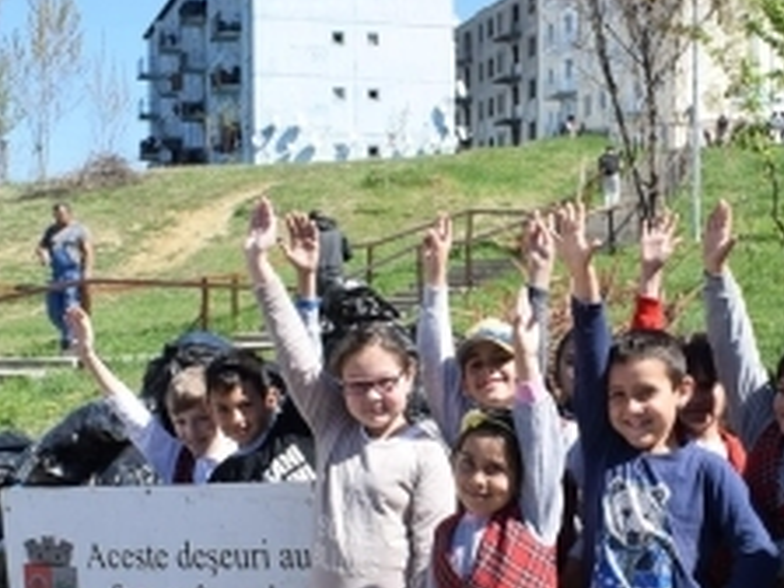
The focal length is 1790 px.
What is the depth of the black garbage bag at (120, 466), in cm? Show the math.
Edge pixels: (91, 479), (156, 479)
Actual size ≈ 27.0 cm
Size in pixels = 156 - 91 = 65 px
Depth = focal length × actual size / size in pixels = 1790 × 27.0 / 65 = 743.5 cm
